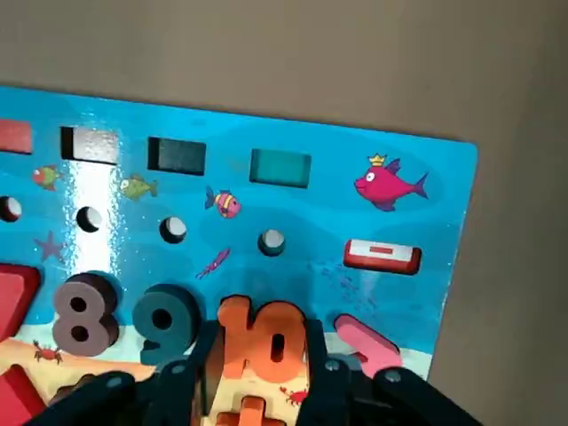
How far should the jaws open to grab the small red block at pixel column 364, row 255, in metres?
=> I'd estimate 0.013 metres.
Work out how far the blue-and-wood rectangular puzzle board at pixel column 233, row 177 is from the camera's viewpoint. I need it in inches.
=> The camera is 5.8 inches from the blue-and-wood rectangular puzzle board at pixel column 233, row 177.
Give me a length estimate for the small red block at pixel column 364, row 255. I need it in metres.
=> 0.034 metres, roughly.
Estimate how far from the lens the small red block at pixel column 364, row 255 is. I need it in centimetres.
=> 15.4 centimetres.
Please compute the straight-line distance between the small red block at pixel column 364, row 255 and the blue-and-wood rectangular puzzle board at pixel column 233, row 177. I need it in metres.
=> ~0.067 metres
